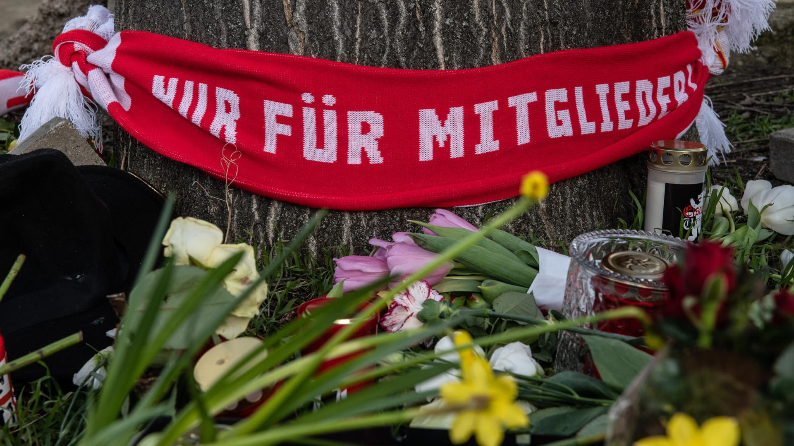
1. What's the range from the camera to the red glass votive near 332,332?
~84.9 centimeters
2. Can you tell me which is farther away, the grave candle near 675,187 or the glass candle holder?
the grave candle
3. The stone block near 60,142 is how far from the camera?
~126.7 centimeters
4. What distance is the spot at 656,107 from the camera at?
~121.3 centimeters
5. Which is closer to the camera if you compare the candle metal lid near 635,264 and the spot at 339,164?
the candle metal lid near 635,264
6. distance from camera to the spot at 65,365?
~95.6 centimeters
7. The spot at 539,29 closer than 60 centimeters to the lens?
no
